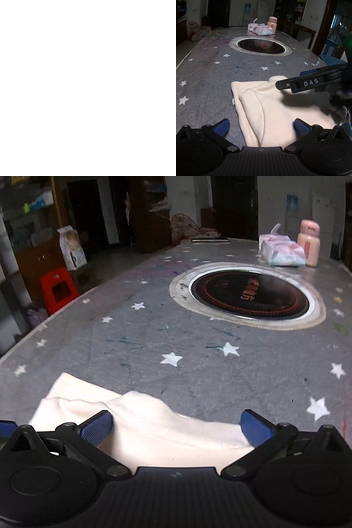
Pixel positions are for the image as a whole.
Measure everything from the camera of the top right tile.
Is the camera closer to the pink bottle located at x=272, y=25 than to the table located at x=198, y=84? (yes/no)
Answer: No
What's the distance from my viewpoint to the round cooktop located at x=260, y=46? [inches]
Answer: Roughly 18.0 inches
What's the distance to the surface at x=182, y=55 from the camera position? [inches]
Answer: Roughly 65.2 inches
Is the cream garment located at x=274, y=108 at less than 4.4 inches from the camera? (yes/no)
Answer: No
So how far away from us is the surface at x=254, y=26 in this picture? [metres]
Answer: Roughly 0.726 metres
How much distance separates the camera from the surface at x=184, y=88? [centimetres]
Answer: Roughly 18.8 centimetres
